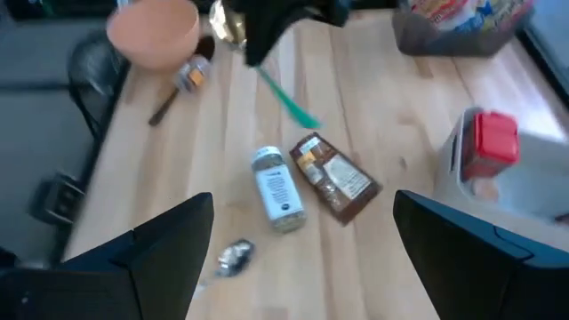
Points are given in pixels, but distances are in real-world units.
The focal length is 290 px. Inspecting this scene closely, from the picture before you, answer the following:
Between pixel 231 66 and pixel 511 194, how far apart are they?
473 millimetres

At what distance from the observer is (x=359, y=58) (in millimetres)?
523

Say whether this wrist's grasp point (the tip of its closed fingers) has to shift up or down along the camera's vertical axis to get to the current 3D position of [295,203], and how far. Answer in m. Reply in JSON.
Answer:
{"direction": "down", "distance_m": 0.035}

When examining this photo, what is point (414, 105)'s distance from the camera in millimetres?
466

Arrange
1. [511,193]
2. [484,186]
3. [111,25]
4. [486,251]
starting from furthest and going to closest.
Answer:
[111,25]
[511,193]
[484,186]
[486,251]

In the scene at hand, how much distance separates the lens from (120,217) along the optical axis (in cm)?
38.2

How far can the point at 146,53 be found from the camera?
444 mm

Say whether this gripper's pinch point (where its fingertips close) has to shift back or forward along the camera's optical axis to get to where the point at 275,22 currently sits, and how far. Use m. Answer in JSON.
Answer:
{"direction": "forward", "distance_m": 0.178}

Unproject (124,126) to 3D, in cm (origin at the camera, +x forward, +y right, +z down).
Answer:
(45.8, -25.1, -4.9)

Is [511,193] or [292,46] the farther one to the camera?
[292,46]

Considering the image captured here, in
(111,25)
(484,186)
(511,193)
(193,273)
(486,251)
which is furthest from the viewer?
(111,25)

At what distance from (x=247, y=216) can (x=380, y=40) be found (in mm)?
415

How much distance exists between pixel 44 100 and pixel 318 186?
6.269 ft

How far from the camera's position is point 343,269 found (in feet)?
1.12

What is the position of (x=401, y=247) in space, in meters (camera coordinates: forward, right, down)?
(0.354, 0.146, 0.110)

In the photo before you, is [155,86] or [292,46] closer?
[155,86]

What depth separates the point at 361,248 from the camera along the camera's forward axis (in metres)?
0.35

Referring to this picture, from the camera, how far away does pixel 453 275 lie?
0.08 metres

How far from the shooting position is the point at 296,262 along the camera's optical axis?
348 mm

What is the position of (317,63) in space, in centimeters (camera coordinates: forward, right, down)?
(51.9, 6.3, -16.9)

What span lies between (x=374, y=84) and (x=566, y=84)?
0.30 metres

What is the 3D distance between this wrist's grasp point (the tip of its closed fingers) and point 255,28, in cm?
22.5

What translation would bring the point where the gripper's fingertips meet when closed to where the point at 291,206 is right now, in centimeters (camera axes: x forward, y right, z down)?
(23.1, -0.1, 3.9)

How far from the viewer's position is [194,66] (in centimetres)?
47.6

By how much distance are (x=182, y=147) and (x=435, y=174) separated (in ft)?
1.21

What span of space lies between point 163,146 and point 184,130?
0.04m

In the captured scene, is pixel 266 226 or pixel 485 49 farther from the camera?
pixel 485 49
